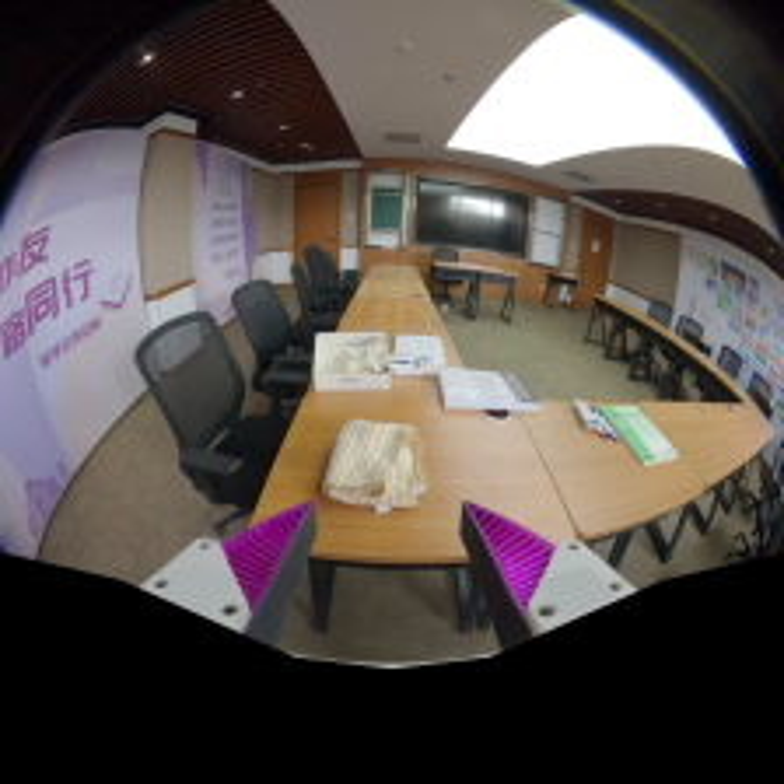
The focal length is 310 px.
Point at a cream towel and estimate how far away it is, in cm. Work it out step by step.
Pixel: (372, 463)
Edges: (329, 461), (426, 470)
Apparent size = √((426 − 329)² + (470 − 461)²) = 97 px
Real size ≈ 17.9 cm
Distance from the camera = focal length × real size / apparent size = 310 × 17.9 / 97 = 57.2 cm
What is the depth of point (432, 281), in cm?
452.0
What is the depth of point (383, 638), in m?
0.825
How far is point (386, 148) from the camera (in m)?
3.728
